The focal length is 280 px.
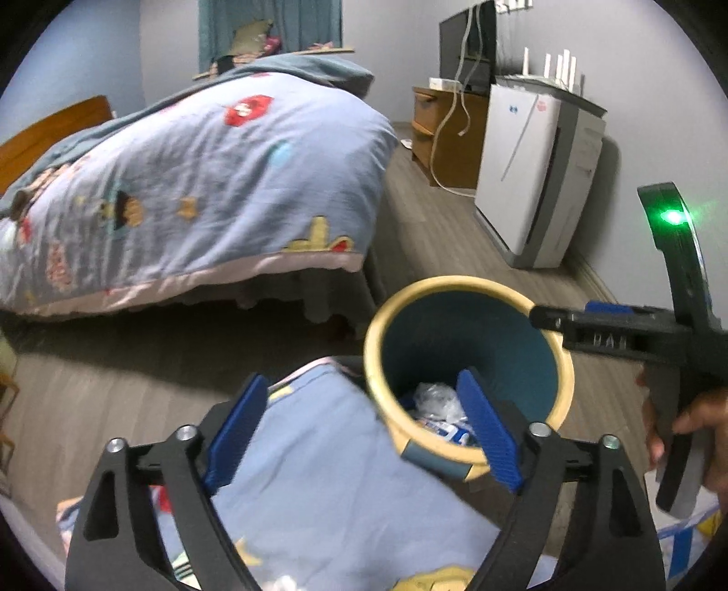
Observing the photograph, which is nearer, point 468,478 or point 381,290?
point 468,478

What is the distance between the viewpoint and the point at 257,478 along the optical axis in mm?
222

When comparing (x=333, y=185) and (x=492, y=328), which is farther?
(x=492, y=328)

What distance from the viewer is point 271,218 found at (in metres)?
0.300

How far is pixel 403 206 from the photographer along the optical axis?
3.688 feet

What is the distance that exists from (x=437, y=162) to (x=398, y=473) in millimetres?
1303

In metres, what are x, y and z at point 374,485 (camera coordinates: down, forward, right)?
(0.175, 0.222, 0.009)

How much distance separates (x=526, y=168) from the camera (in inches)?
25.72

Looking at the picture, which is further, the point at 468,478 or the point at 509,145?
the point at 509,145

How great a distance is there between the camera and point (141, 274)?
1.305 ft

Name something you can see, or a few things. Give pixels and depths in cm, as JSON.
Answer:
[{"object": "bed", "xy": [205, 182], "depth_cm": 33.4}, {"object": "blue patterned quilt", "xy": [319, 482], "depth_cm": 22.5}, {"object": "white air purifier", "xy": [533, 173], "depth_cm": 62.8}, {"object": "wooden cabinet", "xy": [446, 132], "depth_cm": 107.1}]

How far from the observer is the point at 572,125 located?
0.477 m

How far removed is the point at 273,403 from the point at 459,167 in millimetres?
1317

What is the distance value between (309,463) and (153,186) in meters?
0.480

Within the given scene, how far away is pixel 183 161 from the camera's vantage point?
13.04 inches

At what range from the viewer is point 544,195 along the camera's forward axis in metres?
0.642

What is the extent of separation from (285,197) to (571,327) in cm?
29.5

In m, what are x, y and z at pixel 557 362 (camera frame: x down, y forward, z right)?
(0.079, 0.289, 0.246)
